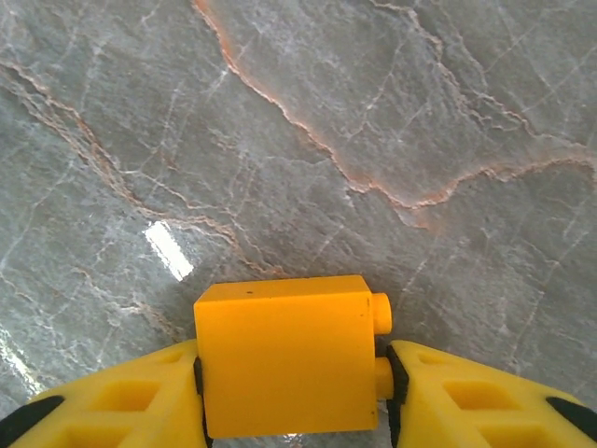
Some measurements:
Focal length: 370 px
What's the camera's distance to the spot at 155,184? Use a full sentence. Relative to the camera, the spot at 155,184 sits at a depth of 0.090 metres.
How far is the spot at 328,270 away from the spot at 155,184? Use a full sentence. The spot at 328,270 and the spot at 155,184 are 0.048 metres apart.
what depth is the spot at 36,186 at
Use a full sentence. The distance from the camera to the spot at 36,186 is 0.091 metres.
